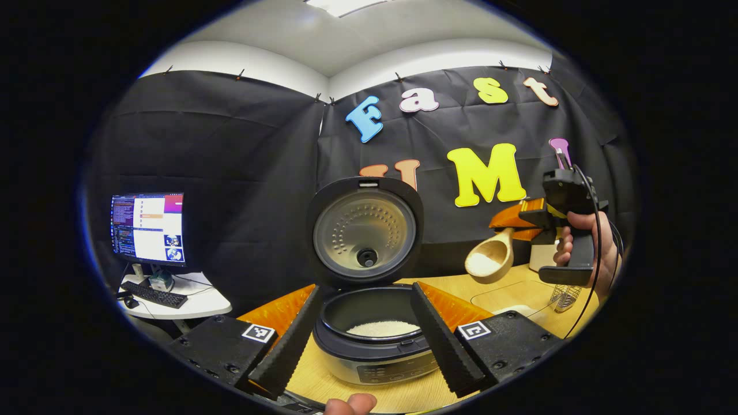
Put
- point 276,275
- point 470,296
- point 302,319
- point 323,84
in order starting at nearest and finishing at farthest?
1. point 302,319
2. point 470,296
3. point 276,275
4. point 323,84

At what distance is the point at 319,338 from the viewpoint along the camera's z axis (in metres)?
0.17

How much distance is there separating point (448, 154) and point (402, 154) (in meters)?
0.23

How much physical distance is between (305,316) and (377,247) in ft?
0.87

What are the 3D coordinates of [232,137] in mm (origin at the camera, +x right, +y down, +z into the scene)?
(-657, -395, 647)

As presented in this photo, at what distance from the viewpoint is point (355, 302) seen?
12.40 inches

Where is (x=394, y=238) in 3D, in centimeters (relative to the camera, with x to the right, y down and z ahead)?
(5.3, 6.7, 35.5)

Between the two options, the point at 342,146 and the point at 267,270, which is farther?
the point at 342,146

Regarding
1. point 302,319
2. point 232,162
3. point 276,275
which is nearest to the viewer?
point 302,319

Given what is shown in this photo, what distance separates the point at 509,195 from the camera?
592 millimetres

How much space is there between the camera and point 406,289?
327 millimetres

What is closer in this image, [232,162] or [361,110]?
[232,162]

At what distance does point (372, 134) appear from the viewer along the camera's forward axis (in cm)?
92.5

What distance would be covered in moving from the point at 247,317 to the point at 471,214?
792 mm

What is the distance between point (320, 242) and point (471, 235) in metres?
0.64

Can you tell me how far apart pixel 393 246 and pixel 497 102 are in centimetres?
90.7

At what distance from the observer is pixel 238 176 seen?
27.91 inches

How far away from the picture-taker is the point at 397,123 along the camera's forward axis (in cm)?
85.6

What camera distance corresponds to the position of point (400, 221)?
339 mm

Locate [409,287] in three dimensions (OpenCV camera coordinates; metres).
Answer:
(0.084, 0.179, 0.328)

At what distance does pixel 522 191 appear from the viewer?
55.8 centimetres

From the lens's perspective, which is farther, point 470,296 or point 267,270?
point 267,270

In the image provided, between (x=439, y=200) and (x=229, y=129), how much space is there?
1.07 metres
